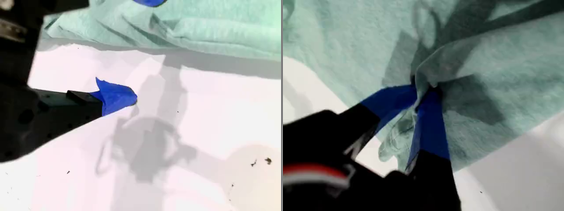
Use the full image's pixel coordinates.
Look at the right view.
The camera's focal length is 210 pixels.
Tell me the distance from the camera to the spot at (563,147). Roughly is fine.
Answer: 5 inches
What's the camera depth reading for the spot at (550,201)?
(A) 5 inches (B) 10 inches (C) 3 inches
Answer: A
